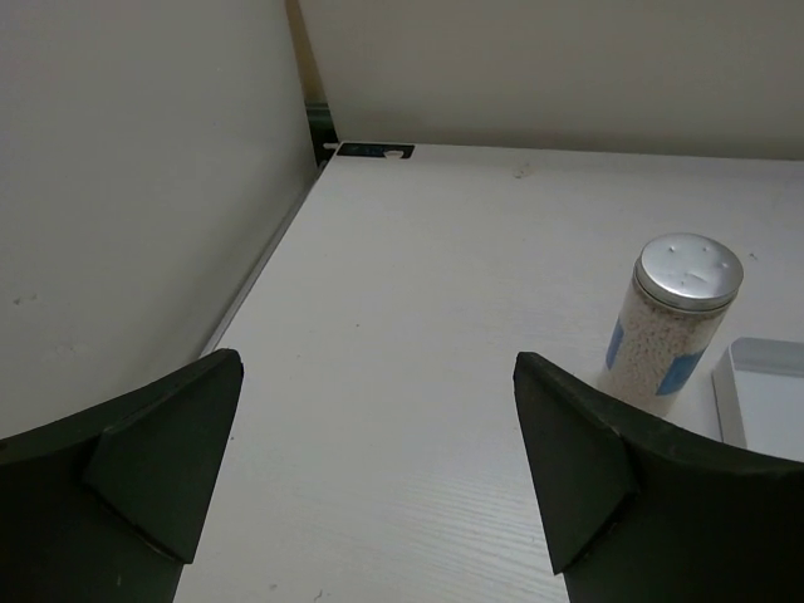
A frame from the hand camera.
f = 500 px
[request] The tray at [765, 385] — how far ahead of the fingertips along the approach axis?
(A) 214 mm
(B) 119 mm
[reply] B
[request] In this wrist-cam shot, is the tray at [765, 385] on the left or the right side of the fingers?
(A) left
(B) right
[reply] B
